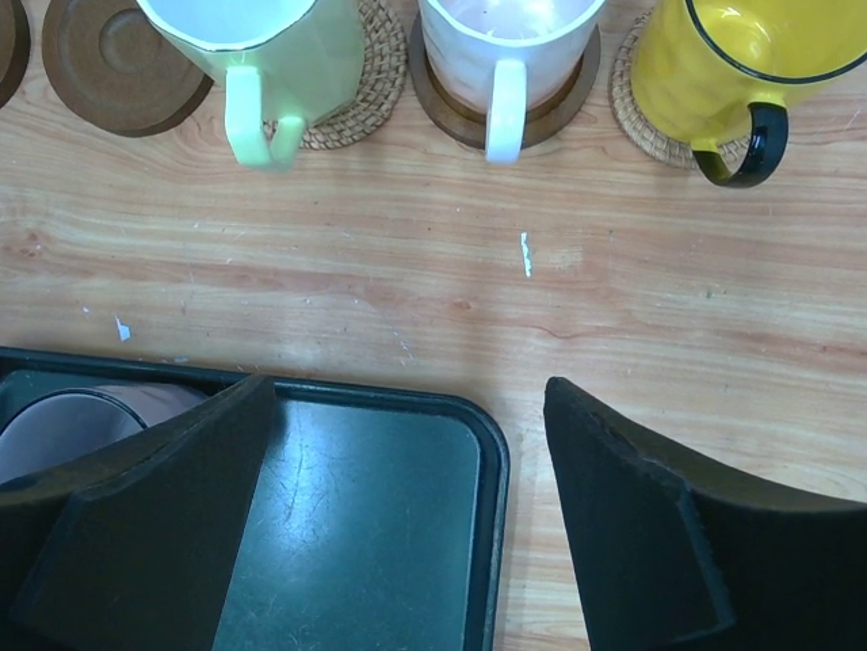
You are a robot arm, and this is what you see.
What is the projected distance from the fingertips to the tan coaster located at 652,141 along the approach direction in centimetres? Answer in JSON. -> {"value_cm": 19.0}
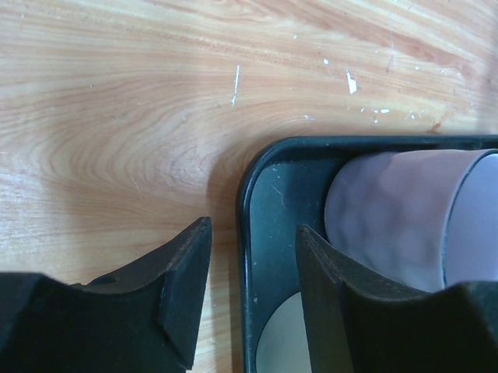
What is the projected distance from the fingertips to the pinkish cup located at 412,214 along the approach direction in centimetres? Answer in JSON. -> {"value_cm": 0.9}
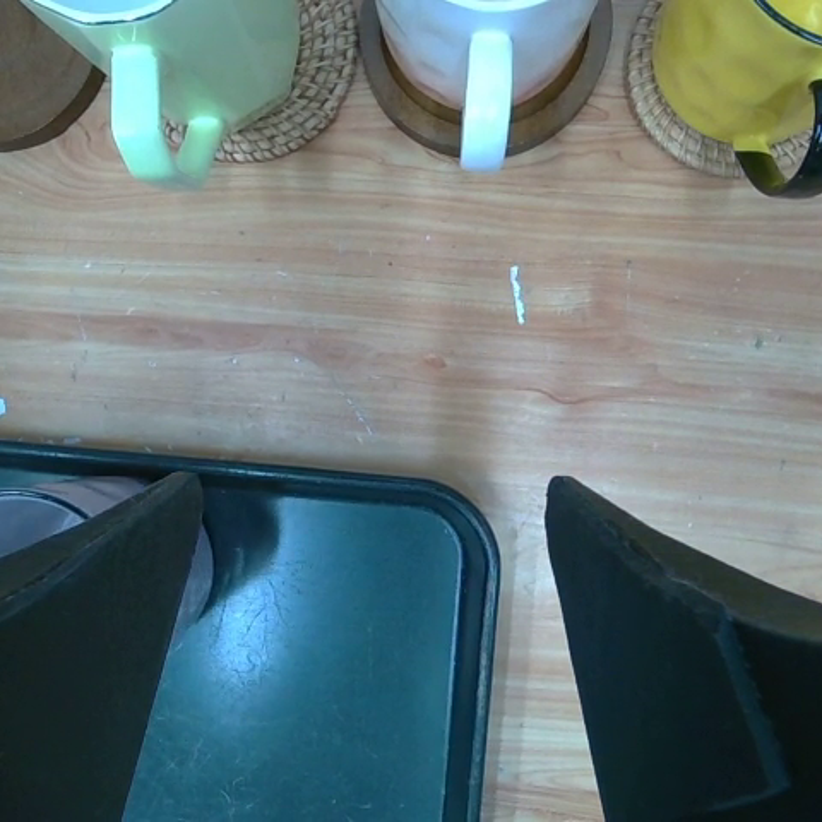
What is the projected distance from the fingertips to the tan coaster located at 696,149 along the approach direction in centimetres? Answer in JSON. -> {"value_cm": 18.8}
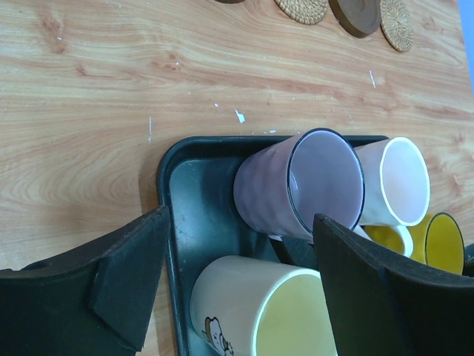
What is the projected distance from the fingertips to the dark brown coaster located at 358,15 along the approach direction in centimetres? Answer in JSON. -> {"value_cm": 36.6}
